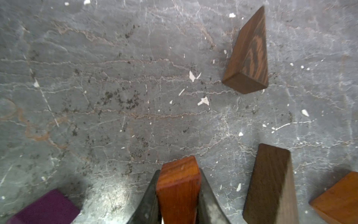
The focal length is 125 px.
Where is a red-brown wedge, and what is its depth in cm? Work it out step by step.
Position in the image: (178, 193)
Edge pixels: (155, 189), (200, 189)
Apparent span = 200 - 155 = 45 px
True span ~ 2.4 cm
Depth = focal length * true span / apparent span = 125 * 2.4 / 45 = 6.7 cm
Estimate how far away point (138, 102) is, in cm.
10.7
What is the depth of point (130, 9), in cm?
11.4
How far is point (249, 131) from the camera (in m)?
0.120
